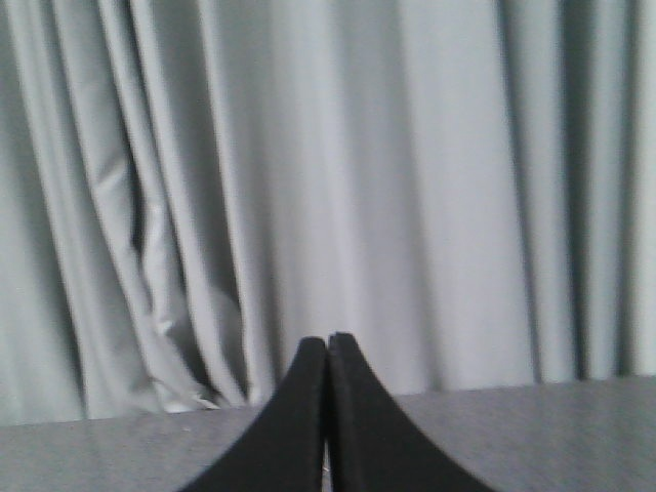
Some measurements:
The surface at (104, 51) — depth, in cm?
Depth: 63.4 centimeters.
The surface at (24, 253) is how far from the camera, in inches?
Its depth is about 27.6 inches.
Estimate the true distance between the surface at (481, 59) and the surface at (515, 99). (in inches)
About 2.5 inches, straight-line.
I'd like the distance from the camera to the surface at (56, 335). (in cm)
The camera is 72.9 centimeters from the surface at (56, 335).
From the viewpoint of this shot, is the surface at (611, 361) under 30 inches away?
Yep
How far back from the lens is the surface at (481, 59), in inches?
That's 22.7 inches.
